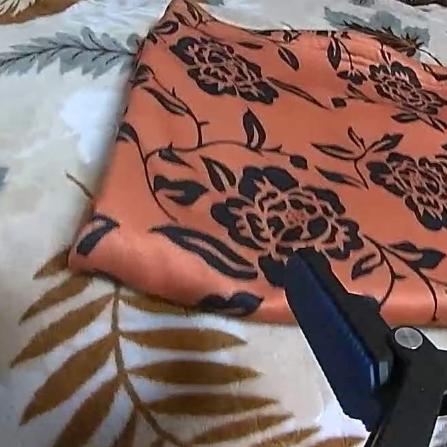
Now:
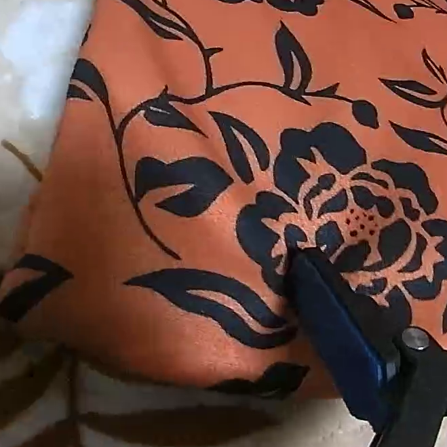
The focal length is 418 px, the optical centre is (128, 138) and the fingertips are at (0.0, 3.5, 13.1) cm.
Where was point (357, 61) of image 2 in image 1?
[297, 133]
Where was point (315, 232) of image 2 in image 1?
[267, 219]
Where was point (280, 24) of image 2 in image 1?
[247, 109]
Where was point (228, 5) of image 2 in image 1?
[213, 97]
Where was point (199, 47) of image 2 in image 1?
[194, 121]
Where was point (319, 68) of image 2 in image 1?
[270, 136]
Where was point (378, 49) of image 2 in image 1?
[314, 126]
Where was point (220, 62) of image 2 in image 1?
[207, 130]
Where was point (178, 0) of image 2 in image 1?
[182, 92]
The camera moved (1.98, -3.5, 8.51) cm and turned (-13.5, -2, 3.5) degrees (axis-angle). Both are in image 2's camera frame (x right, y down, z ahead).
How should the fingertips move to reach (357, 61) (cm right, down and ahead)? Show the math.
In image 1: (297, 133)
Lens distortion: too large to triangulate
Depth ~ 14.5 cm
Right of the camera ~ 9.0 cm
Down from the camera ~ -3.0 cm
Offset = (right, down, depth) - fingertips = (9.0, -3.0, 14.5) - (0.0, 3.5, 13.1) = (9.0, -6.5, 1.4) cm
Would the fingertips close on that exact spot? no
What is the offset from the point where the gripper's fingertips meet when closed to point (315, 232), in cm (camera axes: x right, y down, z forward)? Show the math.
In image 1: (267, 219)
Lens distortion: significant, but it mostly cancels in the depth
With the camera's turn undone = (267, 219) rotated by (13.5, 2, -3.5) degrees = (283, 111)
Parallax in y = 111 - 232 = -121 px
Pixels from centre = 111 - 138 = -27 px
Depth = (focal length * move down - pixels from centre * move ahead) / parallax = (418 * (-3.5) - (-27) * 8.51) / (-121) = (-1463 - (-229.77)) / (-121) = -1233.23 / (-121) = 10.2 cm
Right of the camera ~ 5.0 cm
Down from the camera ~ 2.5 cm
Offset = (right, down, depth) - fingertips = (5.0, 2.5, 10.2) - (0.0, 3.5, 13.1) = (5.0, -1.0, -2.9) cm
Would the fingertips close on that exact spot? maybe
